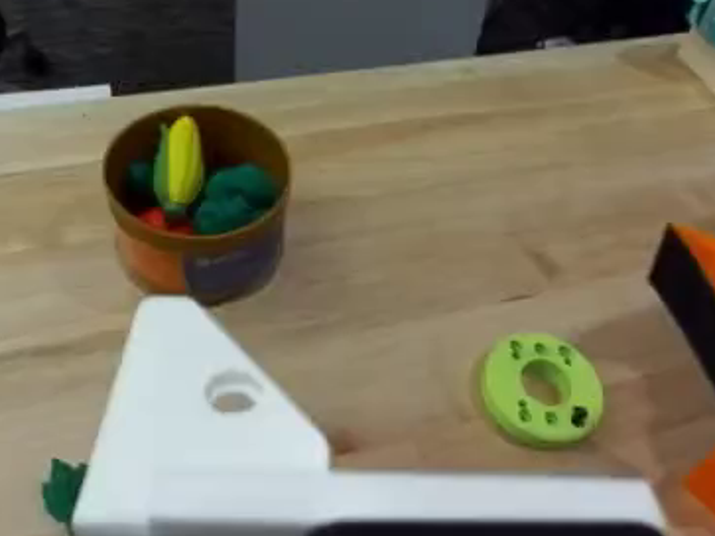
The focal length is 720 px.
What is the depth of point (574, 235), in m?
0.657
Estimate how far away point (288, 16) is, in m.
1.731
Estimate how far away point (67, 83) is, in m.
2.033
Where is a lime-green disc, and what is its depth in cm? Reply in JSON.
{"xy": [544, 424], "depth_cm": 50.8}
